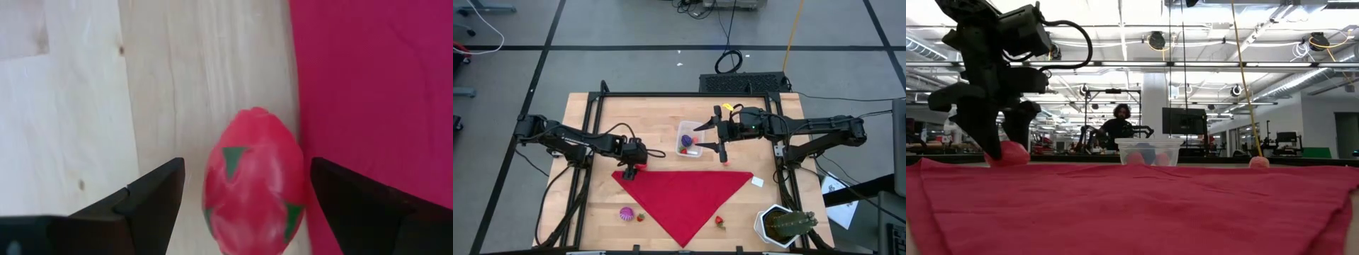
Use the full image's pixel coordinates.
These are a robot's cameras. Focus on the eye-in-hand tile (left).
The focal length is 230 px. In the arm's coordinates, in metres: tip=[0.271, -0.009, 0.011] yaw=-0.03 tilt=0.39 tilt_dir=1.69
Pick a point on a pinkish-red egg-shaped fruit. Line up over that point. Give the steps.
Pinkish-red egg-shaped fruit: pixel (254, 180)
Spot straight below the gripper: (249, 169)
Gap right in the picture: about 0.001 m
Gap up in the picture: about -0.001 m
Picture right, in the arm's axes = (cos(yaw), sin(yaw)) = (cos(-0.03), sin(-0.03)) = (1.000, -0.030)
Picture up, in the arm's axes = (-sin(yaw), cos(yaw)) = (0.030, 1.000)
Move = gap right * picture right + gap up * picture up = 0.001 * (1.000, -0.030) + (-0.001) * (0.030, 1.000) = (0.001, -0.001) m
Target = tip + move = (0.271, -0.009) + (0.001, -0.001) = (0.272, -0.010) m
Length of the move = sqrt(0.001^2 + (-0.001)^2) = 0.001 m
Lined up to begin with (within 0.02 m)? 0.001 < 0.02, so yes
